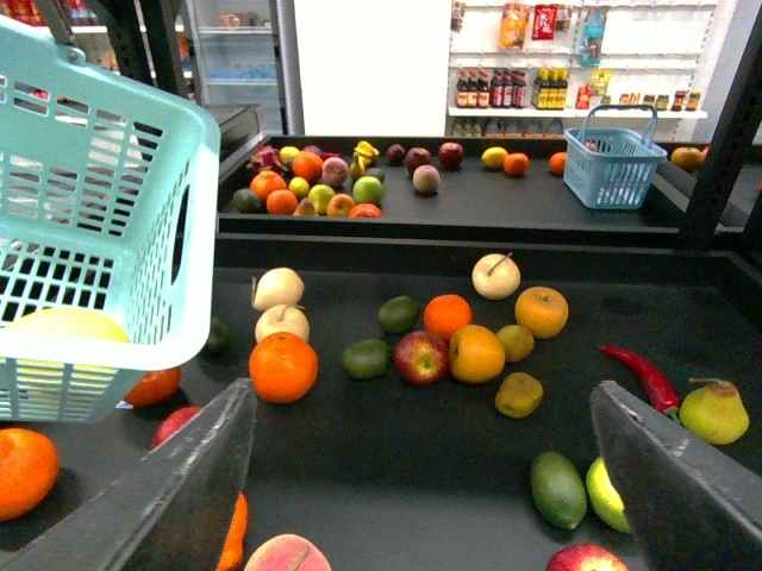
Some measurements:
<question>Estimate the red apple seen at (422, 356)'s real width, not how big it looks in the image. [cm] Number only.</question>
<answer>8.1</answer>
<question>Estimate the lime seen at (556, 484)'s real width, not how big it looks in the image. [cm] Number only.</question>
<answer>5.8</answer>
<question>From where the camera stands, is the lime seen at (556, 484) or the red chili seen at (664, 401) closer?</question>
<answer>lime</answer>
<question>Distance of the red apple seen at (422, 356) from the lens, in cm? Number only.</question>
<answer>68.9</answer>
